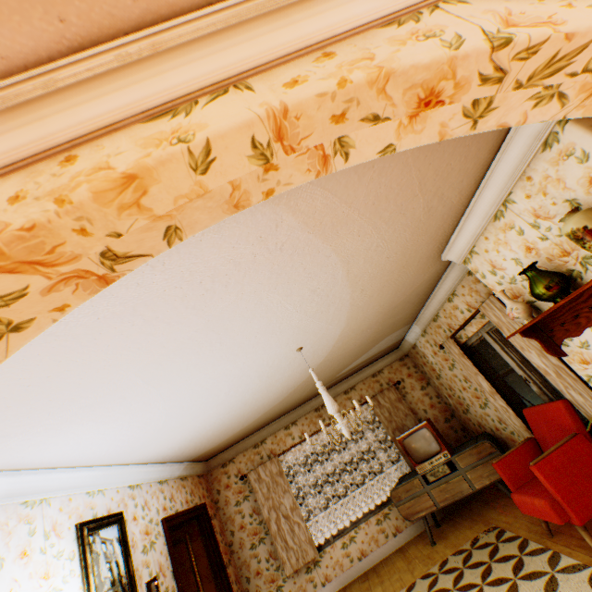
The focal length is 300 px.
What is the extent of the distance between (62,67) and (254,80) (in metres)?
0.54

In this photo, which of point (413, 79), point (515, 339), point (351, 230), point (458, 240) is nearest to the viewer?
point (413, 79)

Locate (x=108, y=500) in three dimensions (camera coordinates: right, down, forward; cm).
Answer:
(-230, 252, 364)

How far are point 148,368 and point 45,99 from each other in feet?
6.67

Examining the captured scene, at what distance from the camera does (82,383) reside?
2154 mm

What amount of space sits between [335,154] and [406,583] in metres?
6.01

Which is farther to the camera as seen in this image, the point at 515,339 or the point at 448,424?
the point at 448,424

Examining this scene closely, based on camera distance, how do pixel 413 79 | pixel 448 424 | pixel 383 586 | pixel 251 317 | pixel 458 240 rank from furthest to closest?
pixel 448 424, pixel 383 586, pixel 458 240, pixel 251 317, pixel 413 79

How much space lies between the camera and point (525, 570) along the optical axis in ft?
10.5

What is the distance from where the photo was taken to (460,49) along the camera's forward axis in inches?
34.8

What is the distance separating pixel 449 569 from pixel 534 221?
4626 millimetres

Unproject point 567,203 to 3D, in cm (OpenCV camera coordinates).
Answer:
(208, -71, 227)

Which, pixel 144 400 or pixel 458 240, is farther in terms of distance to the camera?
pixel 458 240

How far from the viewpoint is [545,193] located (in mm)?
2381

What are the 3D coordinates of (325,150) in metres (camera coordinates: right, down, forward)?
(0.10, -0.50, 1.01)

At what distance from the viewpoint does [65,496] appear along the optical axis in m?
3.12

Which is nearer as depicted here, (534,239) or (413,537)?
(534,239)

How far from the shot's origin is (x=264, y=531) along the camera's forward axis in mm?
6066

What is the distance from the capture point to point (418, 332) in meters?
6.18

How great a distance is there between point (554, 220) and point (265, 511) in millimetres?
6872

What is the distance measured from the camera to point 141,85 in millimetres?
880

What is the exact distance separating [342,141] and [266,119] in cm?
29

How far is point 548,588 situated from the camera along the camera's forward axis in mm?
2811
